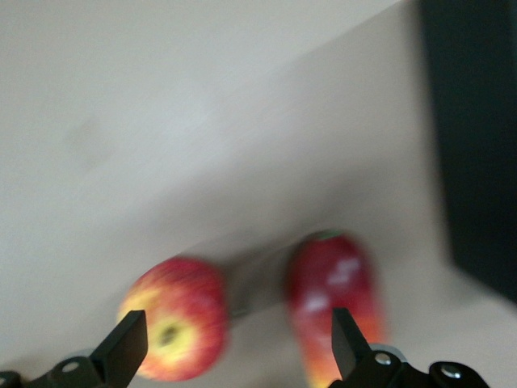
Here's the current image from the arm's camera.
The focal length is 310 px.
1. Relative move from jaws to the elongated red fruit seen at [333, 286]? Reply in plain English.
From the current fingertip position, the elongated red fruit seen at [333, 286] is reached by moving 5.6 centimeters right, 0.4 centimeters up and 3.2 centimeters forward.
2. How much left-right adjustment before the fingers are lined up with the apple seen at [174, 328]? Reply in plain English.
To line the gripper up with the apple seen at [174, 328], it needs to move 4.0 centimeters left.
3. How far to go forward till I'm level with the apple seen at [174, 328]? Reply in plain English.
Ignoring sideways offset, the apple seen at [174, 328] is ahead of the fingertips along the gripper's axis by 1.5 centimeters.
